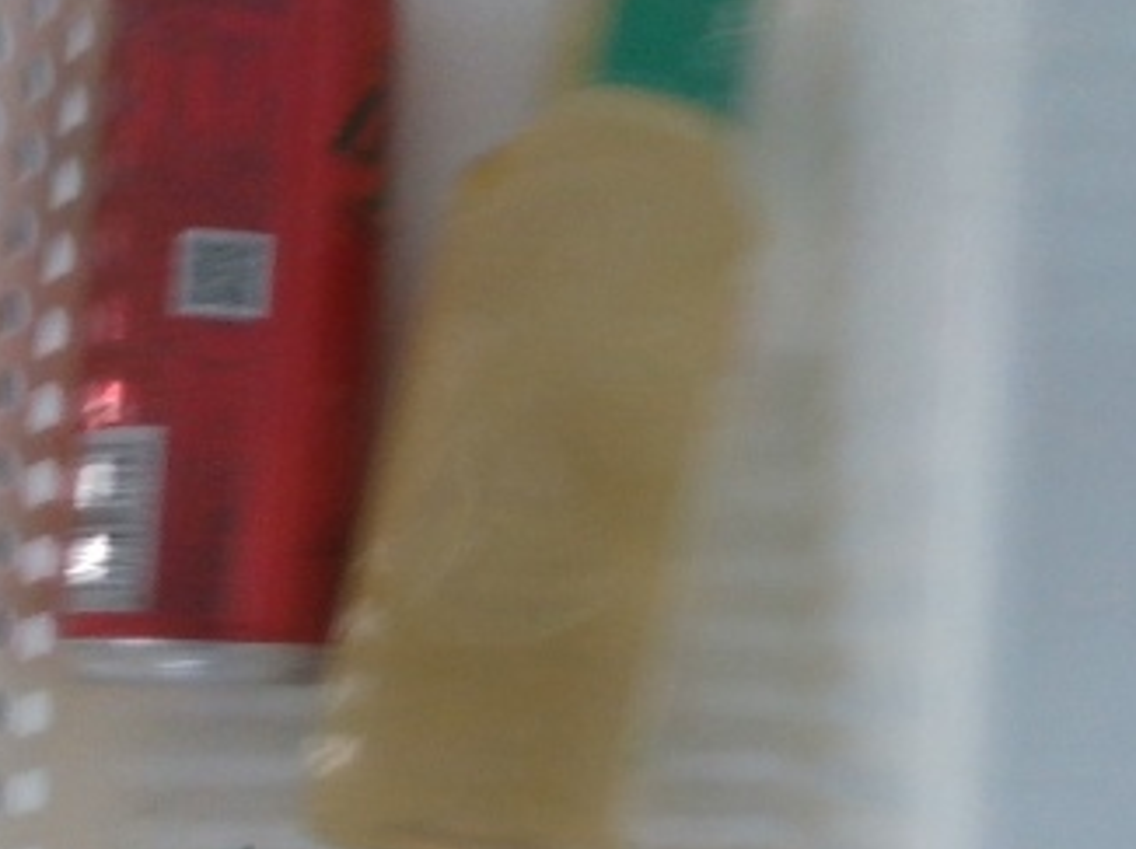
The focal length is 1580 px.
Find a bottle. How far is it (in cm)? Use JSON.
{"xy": [498, 648], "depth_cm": 27.3}
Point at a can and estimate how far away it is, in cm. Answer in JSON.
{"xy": [218, 466], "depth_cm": 27.5}
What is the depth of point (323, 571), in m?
0.290
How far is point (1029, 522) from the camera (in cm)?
35.0
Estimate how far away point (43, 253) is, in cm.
30.7
